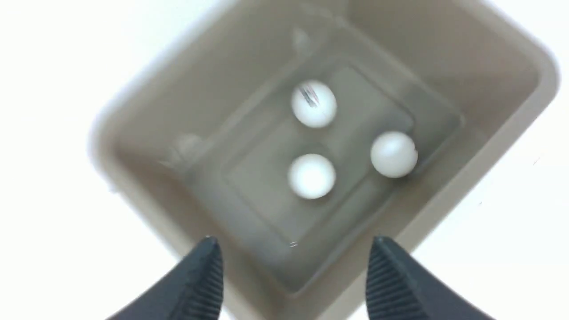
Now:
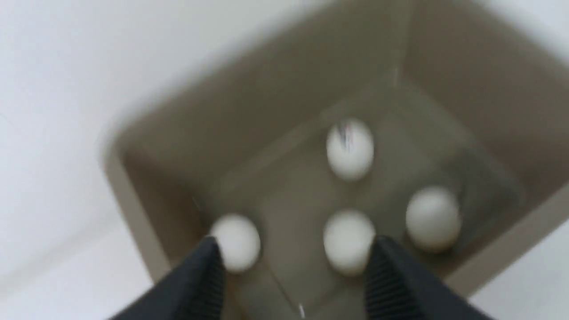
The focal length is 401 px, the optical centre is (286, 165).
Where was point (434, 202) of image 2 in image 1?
[399, 141]
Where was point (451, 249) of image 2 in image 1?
[413, 174]
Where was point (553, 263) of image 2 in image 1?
[492, 170]
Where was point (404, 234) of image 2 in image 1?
[374, 167]
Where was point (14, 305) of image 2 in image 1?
[36, 294]
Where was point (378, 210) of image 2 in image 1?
[349, 150]
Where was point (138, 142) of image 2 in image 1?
[125, 136]
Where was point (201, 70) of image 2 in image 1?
[167, 52]
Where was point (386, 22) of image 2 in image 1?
out of view
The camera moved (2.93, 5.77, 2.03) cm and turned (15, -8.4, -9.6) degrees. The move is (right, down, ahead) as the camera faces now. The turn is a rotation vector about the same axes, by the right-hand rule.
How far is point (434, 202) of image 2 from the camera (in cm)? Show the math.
Match in image 1: (399, 141)
Lens distortion: small
Corrected for the turn = (399, 141) rotated by (-15, 8.4, 9.6) degrees = (463, 275)
Disparity in y = 275 − 202 = 73 px
Pixels from centre = 275 − 165 = 110 px
Depth = (focal length × move down − pixels from centre × move ahead) ÷ disparity = (401 × 5.77 − 110 × 2.03) ÷ 73 = (2313.77 − 223.3) ÷ 73 = 2090.47 ÷ 73 = 28.6 cm
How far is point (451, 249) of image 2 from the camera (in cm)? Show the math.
Match in image 1: (413, 174)
Lens distortion: small
Corrected for the turn = (413, 174) rotated by (-15, 8.4, 9.6) degrees = (477, 315)
Disparity in y = 315 − 249 = 66 px
Pixels from centre = 315 − 165 = 150 px
Depth = (focal length × move down − pixels from centre × move ahead) ÷ disparity = (401 × 5.77 − 150 × 2.03) ÷ 66 = (2313.77 − 304.5) ÷ 66 = 2009.27 ÷ 66 = 30.4 cm
